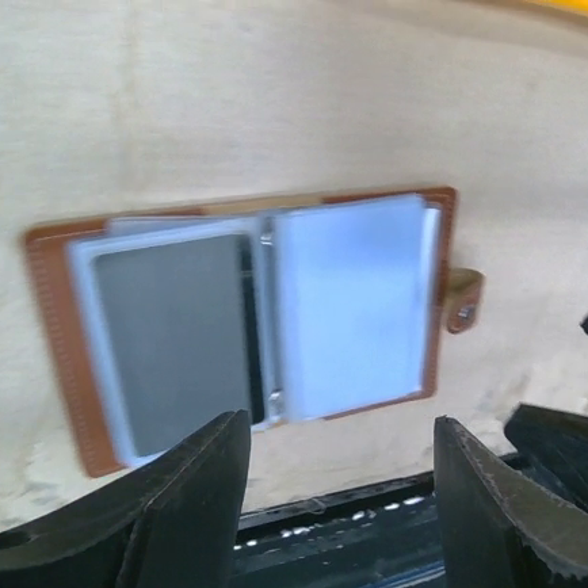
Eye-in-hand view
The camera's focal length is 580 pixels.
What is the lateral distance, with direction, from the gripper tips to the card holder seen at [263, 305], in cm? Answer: 3.3 centimeters to the left.
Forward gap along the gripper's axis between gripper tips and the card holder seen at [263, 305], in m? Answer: 0.074 meters.
